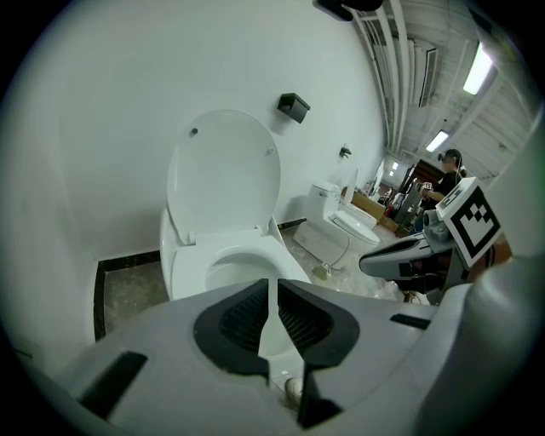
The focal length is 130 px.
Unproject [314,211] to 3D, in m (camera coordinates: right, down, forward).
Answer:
(0.366, -0.045, 1.084)

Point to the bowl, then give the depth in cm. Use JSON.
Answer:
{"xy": [235, 271], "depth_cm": 45.7}

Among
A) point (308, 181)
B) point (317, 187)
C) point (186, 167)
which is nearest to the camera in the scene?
point (186, 167)

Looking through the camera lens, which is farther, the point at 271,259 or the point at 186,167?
the point at 271,259

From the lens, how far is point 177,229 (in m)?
0.32

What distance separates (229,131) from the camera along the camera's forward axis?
325mm

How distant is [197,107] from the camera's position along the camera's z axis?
0.41 m

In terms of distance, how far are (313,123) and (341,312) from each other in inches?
46.95

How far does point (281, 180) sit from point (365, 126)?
6.296 feet

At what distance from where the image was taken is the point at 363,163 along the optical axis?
2317 millimetres

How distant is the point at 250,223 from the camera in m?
0.48

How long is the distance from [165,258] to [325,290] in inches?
14.07

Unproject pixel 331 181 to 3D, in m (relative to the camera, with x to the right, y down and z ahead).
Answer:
(0.829, -0.491, 1.677)

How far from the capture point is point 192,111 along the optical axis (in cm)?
40.5

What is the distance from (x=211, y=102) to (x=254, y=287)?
2.308 feet

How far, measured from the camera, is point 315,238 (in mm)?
1179

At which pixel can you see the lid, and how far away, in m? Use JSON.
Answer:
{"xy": [224, 174], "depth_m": 0.367}

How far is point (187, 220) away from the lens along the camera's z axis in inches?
13.25

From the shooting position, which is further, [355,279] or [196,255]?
[355,279]
